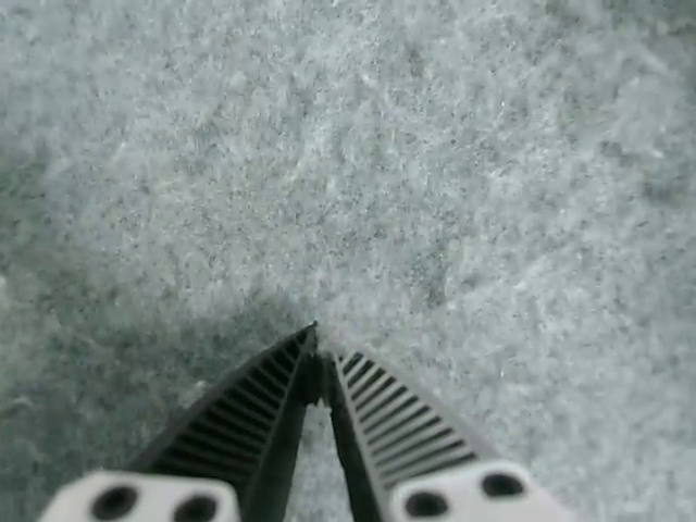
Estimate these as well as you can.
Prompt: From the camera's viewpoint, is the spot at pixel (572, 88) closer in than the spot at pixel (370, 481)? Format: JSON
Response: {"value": false}

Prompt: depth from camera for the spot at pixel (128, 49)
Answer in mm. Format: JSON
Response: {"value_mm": 145}

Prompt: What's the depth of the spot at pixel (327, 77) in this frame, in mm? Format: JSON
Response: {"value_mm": 141}

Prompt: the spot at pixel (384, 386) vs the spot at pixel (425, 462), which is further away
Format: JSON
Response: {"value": "spot at pixel (384, 386)"}

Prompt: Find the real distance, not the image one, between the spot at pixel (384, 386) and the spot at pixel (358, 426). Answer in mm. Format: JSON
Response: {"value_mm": 14}

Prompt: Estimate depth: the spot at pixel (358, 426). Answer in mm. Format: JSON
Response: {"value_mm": 94}

